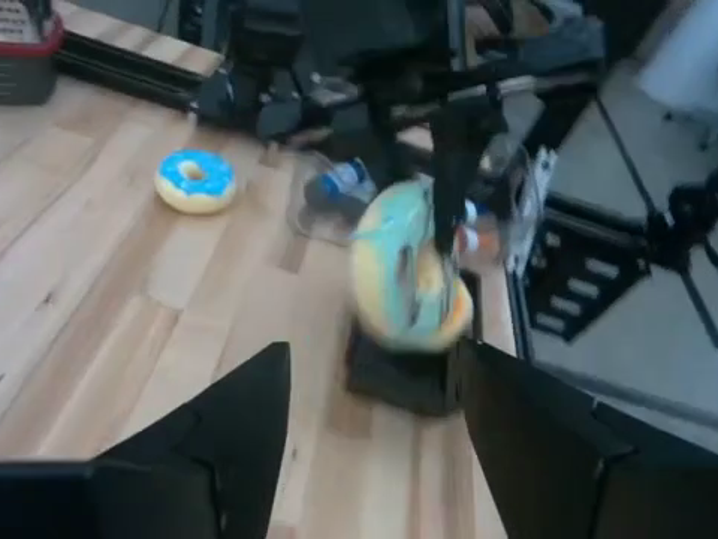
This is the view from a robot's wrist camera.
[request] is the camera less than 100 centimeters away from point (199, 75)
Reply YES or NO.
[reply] YES
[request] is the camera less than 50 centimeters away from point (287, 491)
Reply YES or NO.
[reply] YES
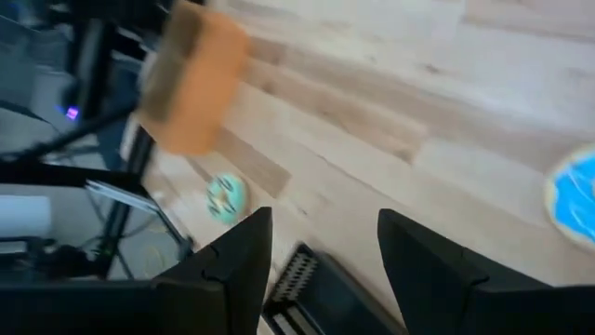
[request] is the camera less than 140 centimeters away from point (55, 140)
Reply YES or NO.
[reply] YES
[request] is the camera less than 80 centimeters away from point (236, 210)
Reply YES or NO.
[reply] YES
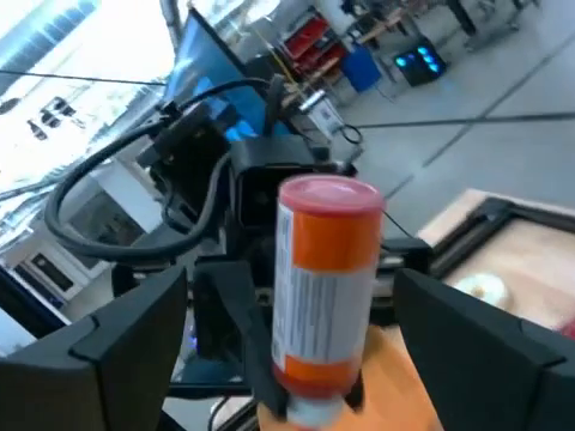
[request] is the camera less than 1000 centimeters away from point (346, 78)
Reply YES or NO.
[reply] YES
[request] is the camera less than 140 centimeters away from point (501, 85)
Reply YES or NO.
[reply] NO
